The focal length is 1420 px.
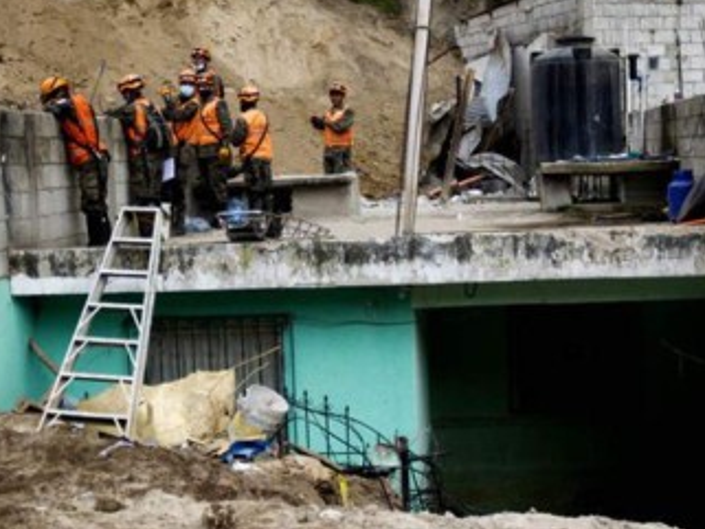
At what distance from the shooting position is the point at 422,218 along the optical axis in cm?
1574

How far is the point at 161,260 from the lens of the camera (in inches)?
452

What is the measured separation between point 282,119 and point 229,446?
14.7 metres

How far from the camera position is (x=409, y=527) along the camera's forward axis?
29.5 ft

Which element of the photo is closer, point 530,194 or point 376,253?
point 376,253

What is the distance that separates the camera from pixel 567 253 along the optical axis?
11.4 metres

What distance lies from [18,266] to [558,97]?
9.52 meters

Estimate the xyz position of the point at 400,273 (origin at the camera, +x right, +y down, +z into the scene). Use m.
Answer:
(0.39, 0.07, 11.52)

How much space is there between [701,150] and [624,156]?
214 cm

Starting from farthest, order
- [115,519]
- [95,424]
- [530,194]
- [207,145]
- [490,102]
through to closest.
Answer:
[490,102], [530,194], [207,145], [95,424], [115,519]

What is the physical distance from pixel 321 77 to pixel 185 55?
277 cm

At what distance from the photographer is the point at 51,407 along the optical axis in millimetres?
10531

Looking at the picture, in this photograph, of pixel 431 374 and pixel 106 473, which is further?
pixel 431 374

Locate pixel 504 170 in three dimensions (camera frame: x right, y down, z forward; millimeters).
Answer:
(2223, -1386, 20846)

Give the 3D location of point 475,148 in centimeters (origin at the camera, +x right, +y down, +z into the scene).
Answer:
(194, -184, 2241)

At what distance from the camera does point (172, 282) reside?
37.7 ft

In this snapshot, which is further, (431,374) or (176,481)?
(431,374)

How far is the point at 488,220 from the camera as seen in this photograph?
50.5 ft

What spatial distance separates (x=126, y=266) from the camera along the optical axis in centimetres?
1150

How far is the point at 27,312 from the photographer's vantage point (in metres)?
11.9

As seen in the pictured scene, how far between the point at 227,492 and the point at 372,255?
2.68 m

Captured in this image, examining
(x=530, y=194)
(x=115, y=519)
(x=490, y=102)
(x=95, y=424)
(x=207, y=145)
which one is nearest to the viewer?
(x=115, y=519)

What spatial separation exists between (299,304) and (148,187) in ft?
9.10
